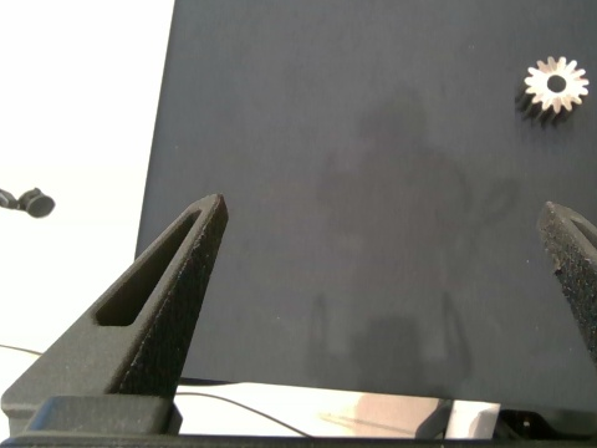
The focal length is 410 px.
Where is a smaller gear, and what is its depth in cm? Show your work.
Pixel: (555, 85)
Edges: (526, 78), (581, 100)
Span in pixels = sqrt((581 - 526)^2 + (100 - 78)^2) = 59 px
Physical span: about 4.8 cm
Depth = focal length * physical span / span in pixels = 410 * 4.8 / 59 = 33.4 cm
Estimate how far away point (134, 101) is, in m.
0.413
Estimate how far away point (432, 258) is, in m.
0.349
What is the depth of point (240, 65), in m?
0.406
